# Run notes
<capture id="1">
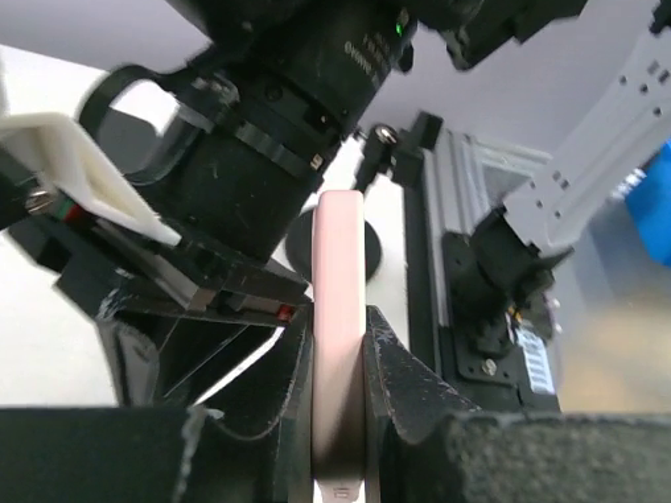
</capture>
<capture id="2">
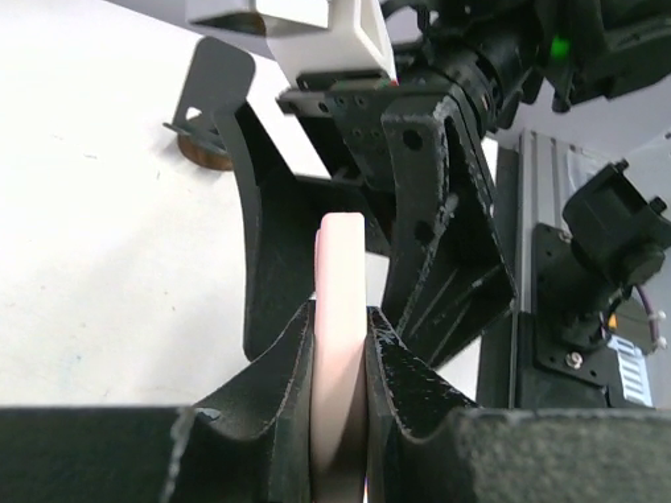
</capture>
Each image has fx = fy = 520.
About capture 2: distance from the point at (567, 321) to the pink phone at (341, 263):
0.439 m
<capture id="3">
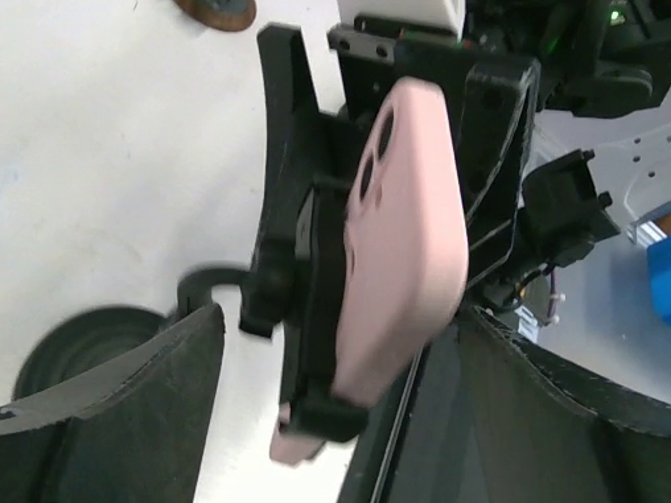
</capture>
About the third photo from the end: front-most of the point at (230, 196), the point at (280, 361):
the point at (280, 361)
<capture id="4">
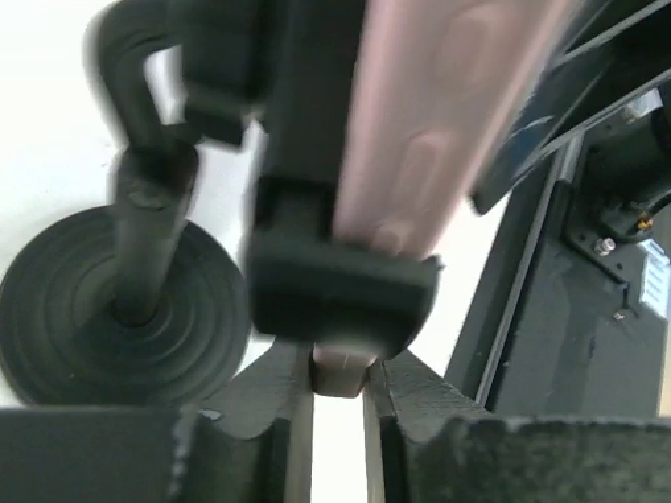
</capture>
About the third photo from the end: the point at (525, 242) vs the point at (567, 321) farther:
the point at (525, 242)
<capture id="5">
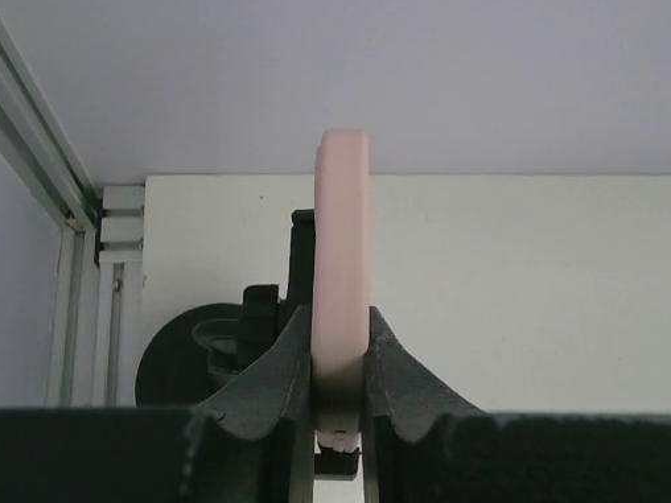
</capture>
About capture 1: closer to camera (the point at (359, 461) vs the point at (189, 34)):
the point at (359, 461)
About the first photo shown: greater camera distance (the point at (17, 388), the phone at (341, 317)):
the point at (17, 388)
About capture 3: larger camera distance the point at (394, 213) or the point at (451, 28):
the point at (451, 28)
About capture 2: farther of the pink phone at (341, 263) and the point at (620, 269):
the point at (620, 269)
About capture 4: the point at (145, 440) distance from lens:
0.033 m
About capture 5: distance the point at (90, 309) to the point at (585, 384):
0.412 m
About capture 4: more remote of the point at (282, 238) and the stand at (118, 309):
the stand at (118, 309)
